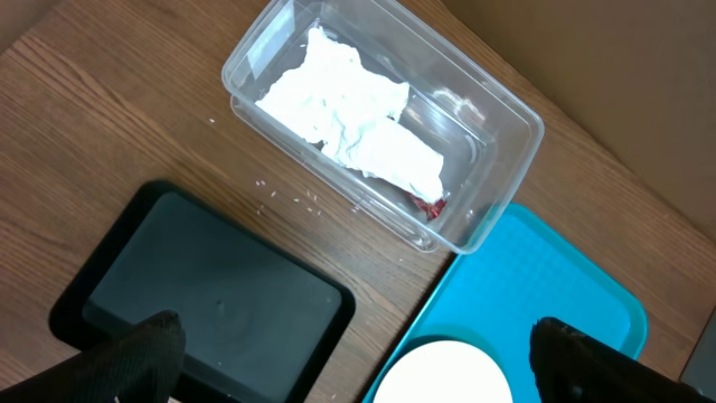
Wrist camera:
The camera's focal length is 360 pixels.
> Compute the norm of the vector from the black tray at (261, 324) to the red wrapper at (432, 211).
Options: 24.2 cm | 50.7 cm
24.2 cm
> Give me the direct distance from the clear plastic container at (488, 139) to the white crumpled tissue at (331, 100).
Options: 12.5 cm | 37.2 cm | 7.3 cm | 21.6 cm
21.6 cm
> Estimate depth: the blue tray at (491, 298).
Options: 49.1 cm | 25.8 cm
49.1 cm
